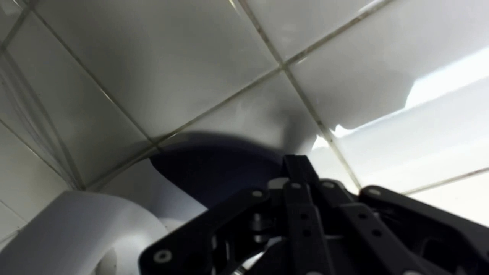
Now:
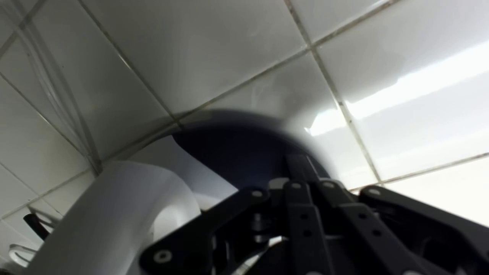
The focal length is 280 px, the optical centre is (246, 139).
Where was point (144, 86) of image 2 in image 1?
[120, 111]
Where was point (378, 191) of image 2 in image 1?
on the gripper
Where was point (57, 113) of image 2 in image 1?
[38, 140]
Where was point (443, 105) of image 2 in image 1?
[427, 120]
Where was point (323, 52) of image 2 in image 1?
[296, 70]
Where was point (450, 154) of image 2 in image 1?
[440, 172]
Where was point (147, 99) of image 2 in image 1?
[124, 123]
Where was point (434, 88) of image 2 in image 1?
[415, 104]
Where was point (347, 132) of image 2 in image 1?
[329, 152]
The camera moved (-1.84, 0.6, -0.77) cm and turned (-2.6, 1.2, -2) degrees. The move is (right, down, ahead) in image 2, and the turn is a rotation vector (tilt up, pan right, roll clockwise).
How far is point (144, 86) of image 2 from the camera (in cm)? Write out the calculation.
In image 1: (120, 111)
Lens distortion: small
Without the rotation = (120, 111) rotated by (2.6, -1.2, 2) degrees = (113, 93)
Shift in x = 113 - 144 = -31 px
Pixels from centre = 113 - 246 = -133 px
Depth = (focal length * move right - pixels from centre * move ahead) / shift = (280 * (-1.84) - (-133) * (-0.77)) / (-31) = (-515.2 - 102.41) / (-31) = -617.61 / (-31) = 19.9 cm
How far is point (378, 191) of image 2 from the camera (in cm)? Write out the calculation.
In image 1: it moves with the camera, so can't triangulate
Estimated depth ~ 11.9 cm
